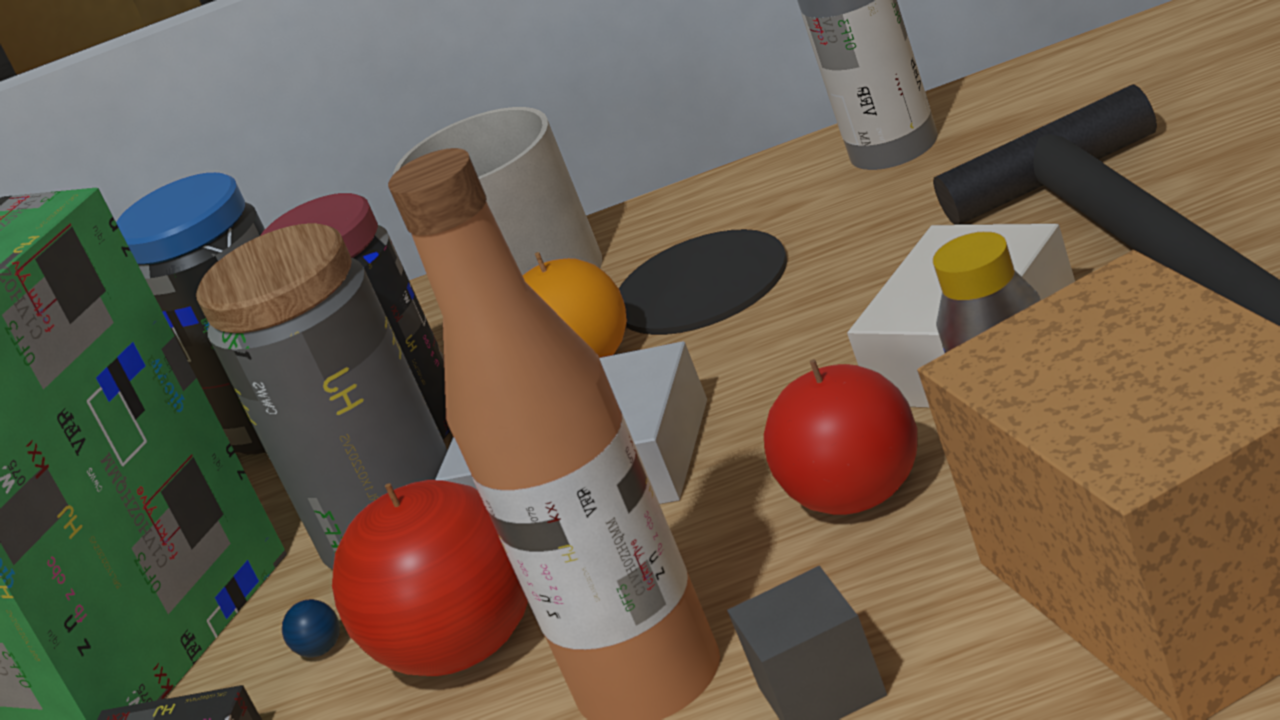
**Pixel column 939, row 75: how much farther than the bottle at column 555, row 463?**
approximately 0.703m

**Depth of the jar at column 319, row 375 from the viewer?**
approximately 0.964m

**So how far away from us is the block at column 808, row 649 in this picture?**
approximately 0.812m

**How far is pixel column 641, row 125 from where the picture was taken?**
approximately 1.503m

